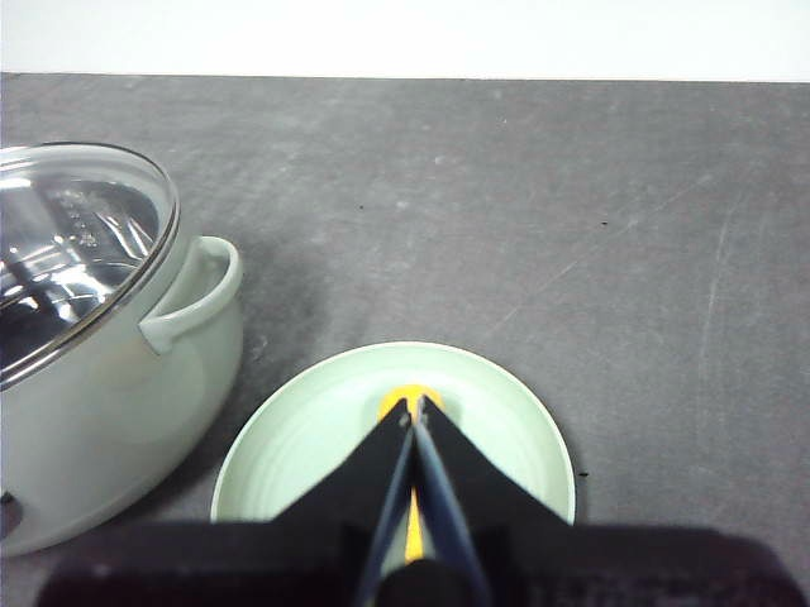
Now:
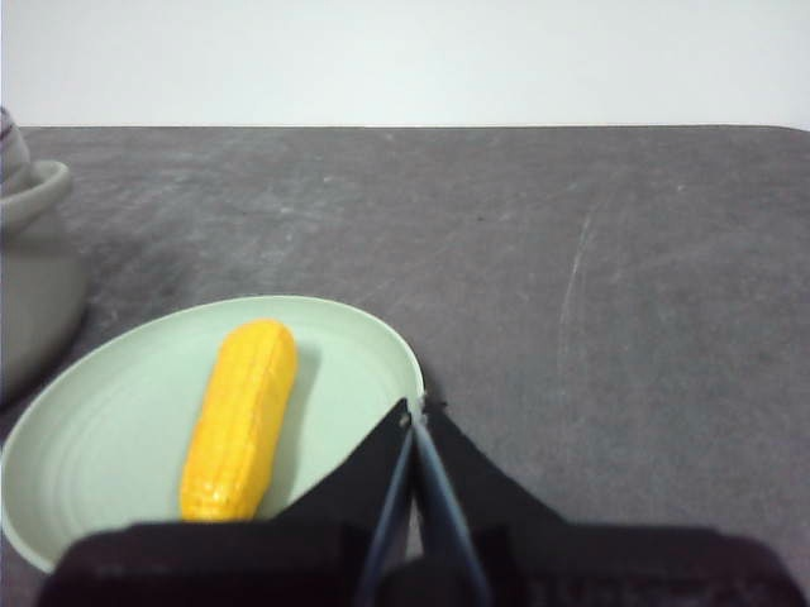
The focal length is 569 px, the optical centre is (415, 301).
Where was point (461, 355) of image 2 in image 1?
[597, 413]
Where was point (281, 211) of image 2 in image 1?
[398, 206]
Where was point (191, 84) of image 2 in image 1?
[289, 32]
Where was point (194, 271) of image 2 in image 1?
[326, 286]
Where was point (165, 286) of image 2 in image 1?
[302, 304]
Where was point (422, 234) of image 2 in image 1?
[544, 244]
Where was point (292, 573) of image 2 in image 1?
on the gripper
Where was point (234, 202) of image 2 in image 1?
[350, 192]
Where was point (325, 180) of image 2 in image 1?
[437, 161]
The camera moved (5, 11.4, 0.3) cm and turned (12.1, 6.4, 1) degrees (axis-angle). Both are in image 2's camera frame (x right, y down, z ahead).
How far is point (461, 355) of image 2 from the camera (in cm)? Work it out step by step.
Match in image 1: (597, 413)
Lens distortion: small
Without the rotation = (597, 413) rotated by (-12.1, -6.4, -1) degrees = (541, 537)
Disparity in y = 537 − 355 = 182 px
Pixels from centre = 537 − 301 = 236 px
Depth = (focal length × move down − pixels from centre × move ahead) / disparity = (569 × 11.4 − 236 × 0.3) / 182 = (6486.6 − 70.8) / 182 = 6415.8 / 182 = 35.3 cm
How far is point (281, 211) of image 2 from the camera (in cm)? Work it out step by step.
Match in image 1: (398, 206)
Lens distortion: small
Without the rotation = (398, 206) rotated by (-12.1, -6.4, -1) degrees = (334, 328)
Disparity in y = 328 − 211 = 117 px
Pixels from centre = 328 − 301 = 27 px
Depth = (focal length × move down − pixels from centre × move ahead) / disparity = (569 × 11.4 − 27 × 0.3) / 117 = (6486.6 − 8.1) / 117 = 6478.5 / 117 = 55.4 cm
